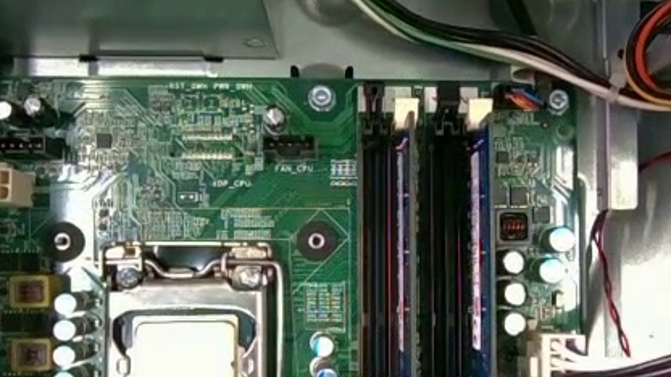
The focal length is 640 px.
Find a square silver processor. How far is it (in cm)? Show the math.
Pixel: (186, 356)
Opposite edges: (129, 374), (237, 371)
Apparent span = √((237 - 129)² + (374 - 371)²) = 108 px
Real span ≈ 3.1 cm
Distance from the camera = focal length · real span / apparent span = 640 · 3.1 / 108 = 18.4 cm
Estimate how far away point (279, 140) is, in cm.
19.2
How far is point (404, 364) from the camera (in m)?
0.187
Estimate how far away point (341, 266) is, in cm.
19.3
